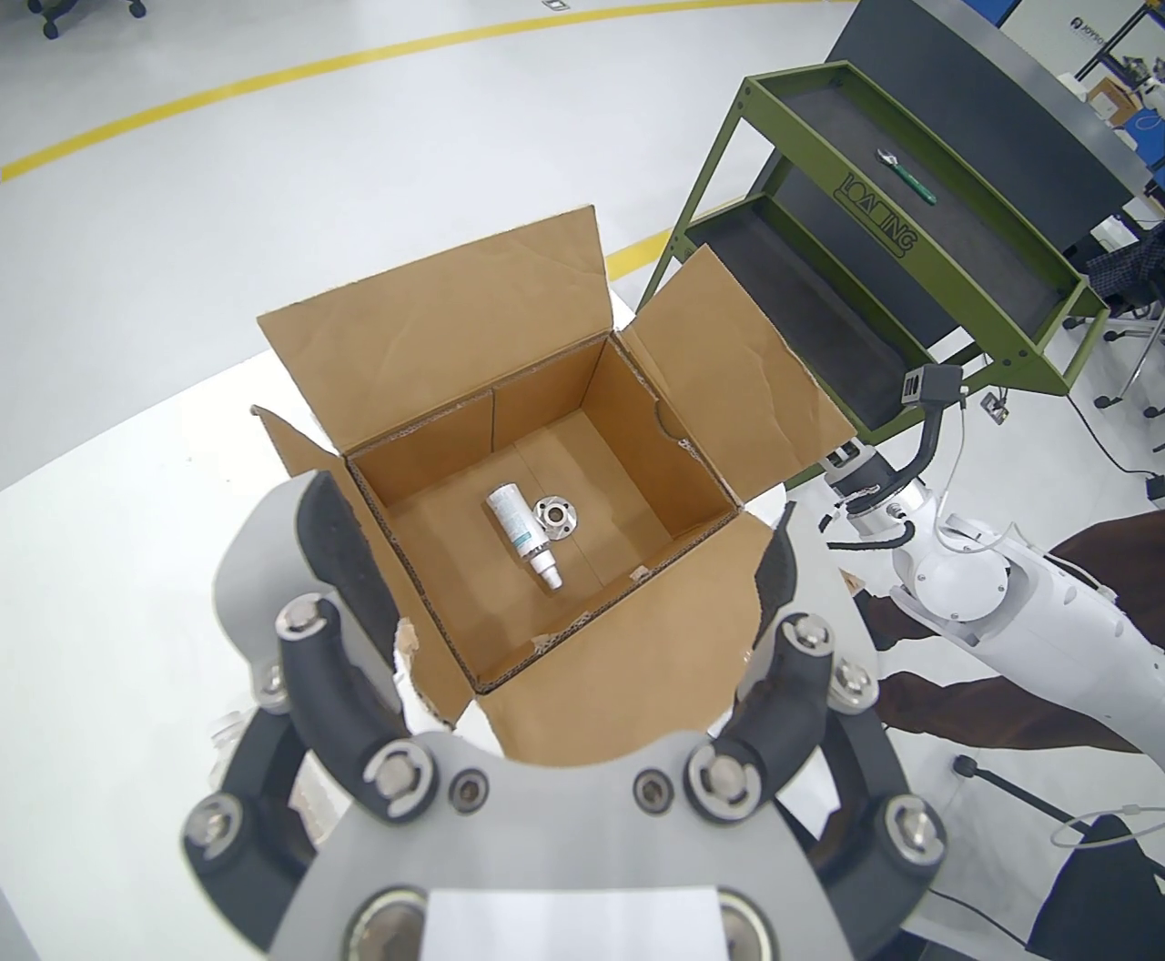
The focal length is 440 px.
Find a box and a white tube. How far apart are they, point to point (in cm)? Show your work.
Box: pixel (462, 371), depth: about 40.5 cm
White tube: pixel (507, 501), depth: about 50.5 cm
Difference across the image: about 12.8 cm
Depth difference = 50.5 - 40.5 = 10.0 cm
Straight-line distance = sqrt(difference across the image^2 + depth difference^2) = sqrt(12.8^2 + 10.0^2) = 16.2 cm
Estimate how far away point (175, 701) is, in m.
0.421
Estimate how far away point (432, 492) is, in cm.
53.3
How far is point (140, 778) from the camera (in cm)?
39.1
